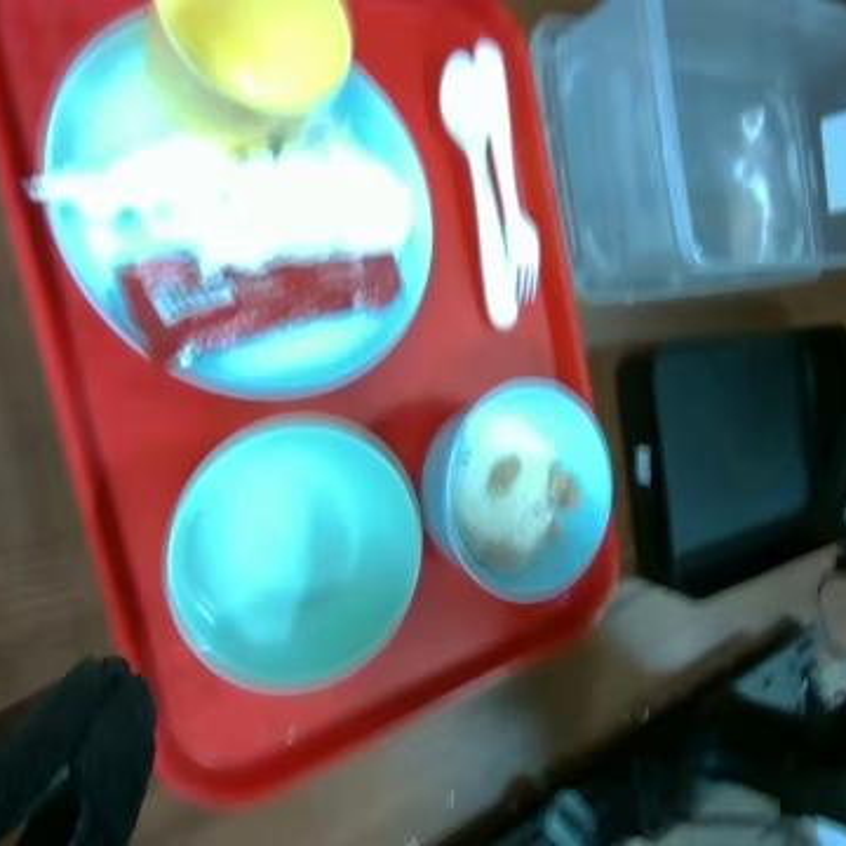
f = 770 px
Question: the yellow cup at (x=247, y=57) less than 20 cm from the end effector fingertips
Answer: No

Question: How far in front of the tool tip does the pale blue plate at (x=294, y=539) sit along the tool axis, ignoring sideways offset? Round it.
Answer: 25 cm

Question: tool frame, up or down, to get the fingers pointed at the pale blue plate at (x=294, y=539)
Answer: Down

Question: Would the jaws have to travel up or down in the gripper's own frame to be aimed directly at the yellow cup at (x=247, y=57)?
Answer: Up

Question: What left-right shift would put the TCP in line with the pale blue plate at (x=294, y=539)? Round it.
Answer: 11 cm left

